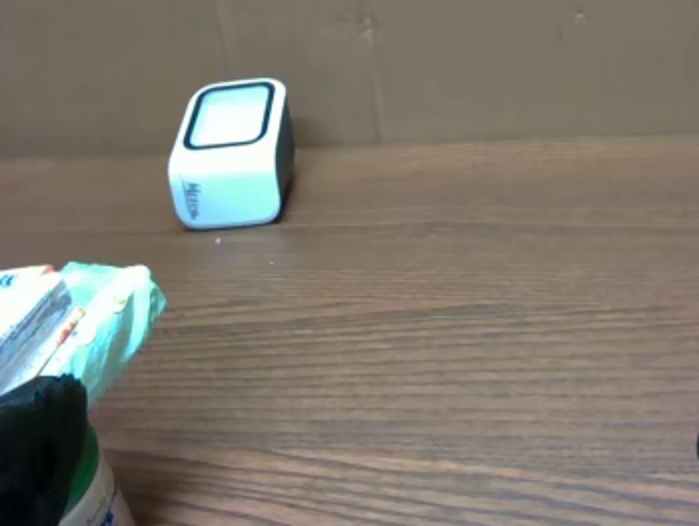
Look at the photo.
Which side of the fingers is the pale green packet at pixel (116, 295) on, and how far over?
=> 114 mm left
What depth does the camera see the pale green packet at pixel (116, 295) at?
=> 263 mm
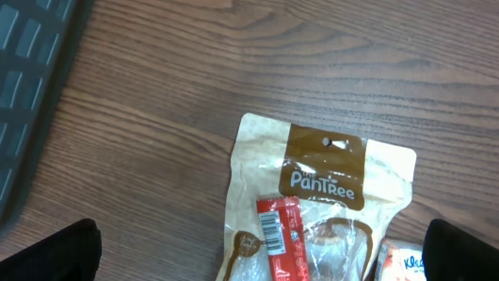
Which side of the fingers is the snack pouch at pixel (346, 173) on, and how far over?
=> 76 mm right
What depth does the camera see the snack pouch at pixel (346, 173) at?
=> 257 mm
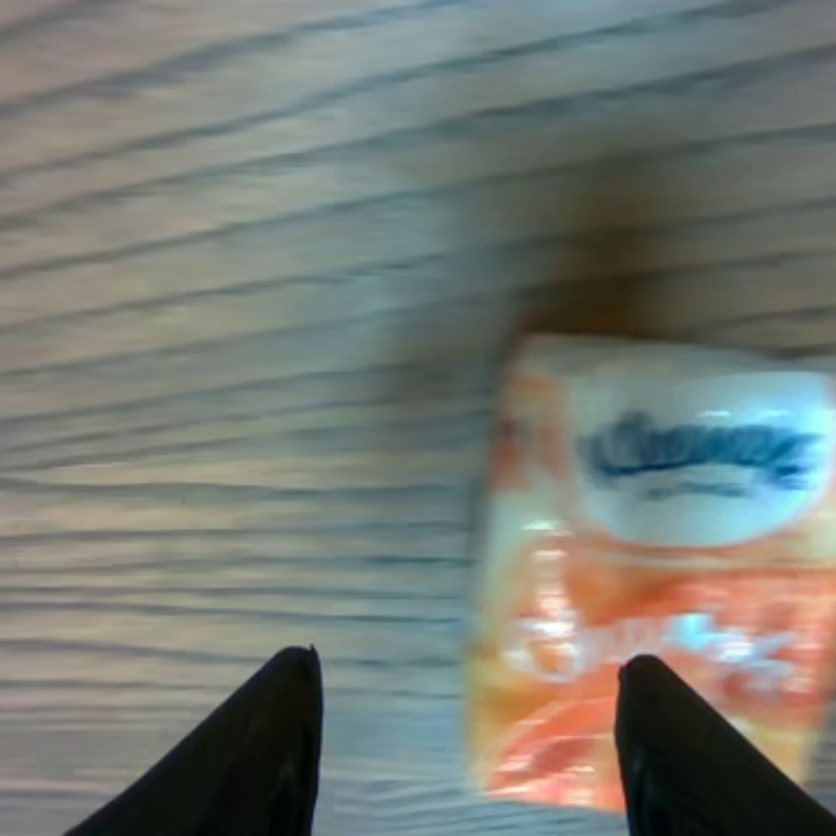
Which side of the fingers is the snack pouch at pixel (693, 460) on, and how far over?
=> 34 mm right
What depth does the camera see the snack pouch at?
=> 117 mm
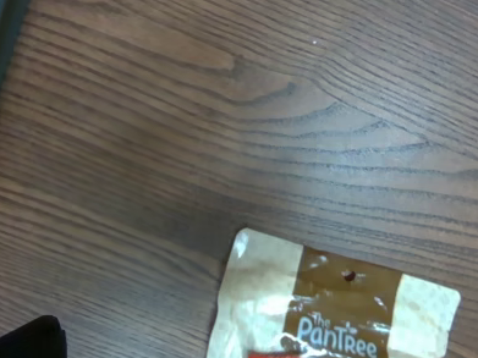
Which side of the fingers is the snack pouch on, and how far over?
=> 41 mm right
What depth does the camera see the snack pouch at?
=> 249 mm
